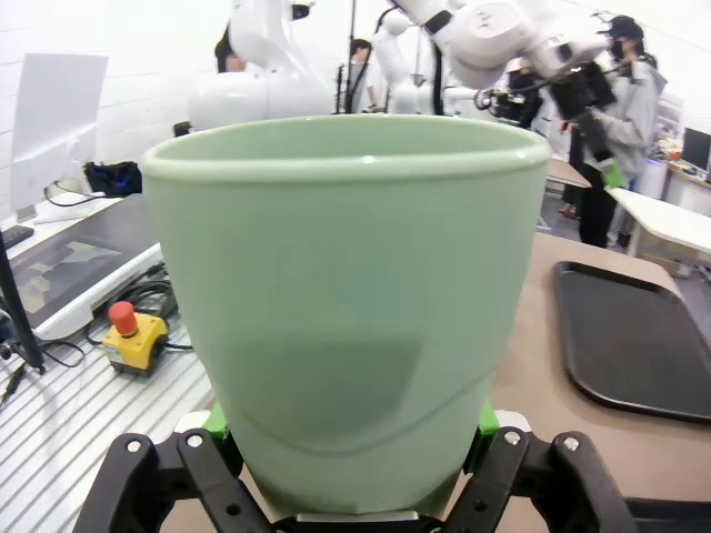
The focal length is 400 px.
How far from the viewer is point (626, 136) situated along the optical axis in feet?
4.72

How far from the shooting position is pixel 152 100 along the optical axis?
2.49 m

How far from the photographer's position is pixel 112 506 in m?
0.07

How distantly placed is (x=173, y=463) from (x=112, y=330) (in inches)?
20.74

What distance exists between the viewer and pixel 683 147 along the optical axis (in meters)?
2.88

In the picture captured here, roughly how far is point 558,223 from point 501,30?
3.61 meters

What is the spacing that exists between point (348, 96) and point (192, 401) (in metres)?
1.79

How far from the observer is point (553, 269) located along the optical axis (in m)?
0.58

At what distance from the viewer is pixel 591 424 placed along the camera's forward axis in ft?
1.06

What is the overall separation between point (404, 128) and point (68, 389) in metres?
0.61

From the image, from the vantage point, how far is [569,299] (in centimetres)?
52.5

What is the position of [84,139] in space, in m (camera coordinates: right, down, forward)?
(-0.872, -0.437, 1.030)

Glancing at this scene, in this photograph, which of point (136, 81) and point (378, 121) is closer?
point (378, 121)

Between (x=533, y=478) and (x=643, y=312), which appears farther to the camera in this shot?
(x=643, y=312)

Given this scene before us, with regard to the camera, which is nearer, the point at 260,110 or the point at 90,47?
the point at 260,110

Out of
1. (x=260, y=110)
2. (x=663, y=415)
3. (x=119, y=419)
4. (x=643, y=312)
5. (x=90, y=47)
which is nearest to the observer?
(x=663, y=415)

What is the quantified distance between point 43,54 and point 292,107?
0.65 metres

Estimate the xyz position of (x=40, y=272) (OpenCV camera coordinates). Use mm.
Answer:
(-646, -6, 641)

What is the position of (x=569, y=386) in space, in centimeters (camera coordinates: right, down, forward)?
(22.3, 11.7, 36.9)

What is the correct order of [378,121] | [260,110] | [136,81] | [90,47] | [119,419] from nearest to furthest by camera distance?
1. [378,121]
2. [119,419]
3. [260,110]
4. [90,47]
5. [136,81]

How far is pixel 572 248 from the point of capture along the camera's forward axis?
2.319 feet

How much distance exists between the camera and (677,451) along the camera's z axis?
279 millimetres

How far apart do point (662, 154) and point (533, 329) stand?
4.39 m
